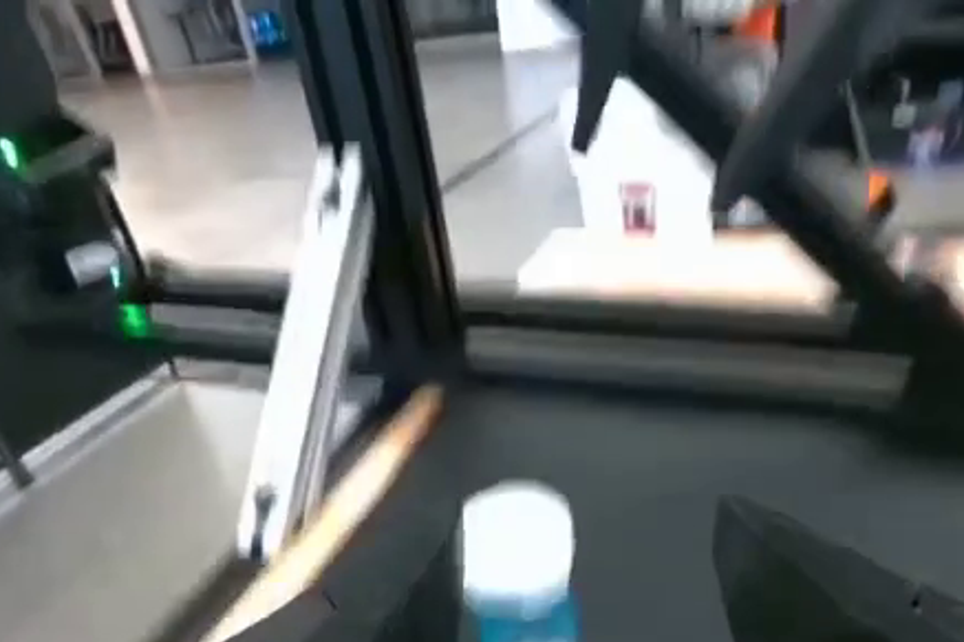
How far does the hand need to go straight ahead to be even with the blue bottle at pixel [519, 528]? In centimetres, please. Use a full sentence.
The fingertips would draw level with the blue bottle at pixel [519, 528] after a forward move of 3.6 centimetres.
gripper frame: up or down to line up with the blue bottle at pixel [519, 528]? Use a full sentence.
For pointing at the blue bottle at pixel [519, 528], the required vertical shift in the end effector's frame is down.
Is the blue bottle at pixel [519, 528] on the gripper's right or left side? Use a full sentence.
With the gripper as reference, the blue bottle at pixel [519, 528] sits to the left.
